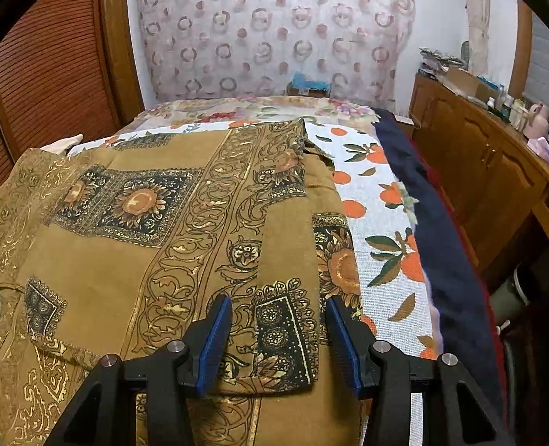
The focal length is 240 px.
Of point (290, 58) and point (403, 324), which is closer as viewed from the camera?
point (403, 324)

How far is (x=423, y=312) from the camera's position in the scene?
0.390ft

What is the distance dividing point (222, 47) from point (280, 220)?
6.665 ft

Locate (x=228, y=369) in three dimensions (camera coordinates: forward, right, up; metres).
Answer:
(0.091, -0.021, -0.065)

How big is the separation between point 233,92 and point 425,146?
160.3 cm

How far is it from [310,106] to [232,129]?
100.7 cm

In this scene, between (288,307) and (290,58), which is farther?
(290,58)

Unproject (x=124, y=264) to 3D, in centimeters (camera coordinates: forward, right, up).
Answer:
(13.8, -10.3, -2.6)

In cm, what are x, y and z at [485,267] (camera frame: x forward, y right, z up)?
(79.5, 101.3, -19.3)

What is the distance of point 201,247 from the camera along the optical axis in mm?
147

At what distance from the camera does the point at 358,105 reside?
116.6cm

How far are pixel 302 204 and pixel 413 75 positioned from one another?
209.7 centimetres

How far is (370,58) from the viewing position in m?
1.43

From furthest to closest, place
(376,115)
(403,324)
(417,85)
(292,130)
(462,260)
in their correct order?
(417,85), (376,115), (462,260), (292,130), (403,324)

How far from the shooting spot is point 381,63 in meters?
1.43

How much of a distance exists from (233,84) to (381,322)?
209.9 cm

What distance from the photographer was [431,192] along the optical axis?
25.06 inches

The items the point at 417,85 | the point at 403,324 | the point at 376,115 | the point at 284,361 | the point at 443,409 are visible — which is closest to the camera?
the point at 443,409

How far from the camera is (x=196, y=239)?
0.15m

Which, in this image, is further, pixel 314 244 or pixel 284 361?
pixel 314 244

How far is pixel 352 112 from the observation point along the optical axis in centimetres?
108.3

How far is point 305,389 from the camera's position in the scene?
0.273 ft

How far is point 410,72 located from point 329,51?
0.68 m
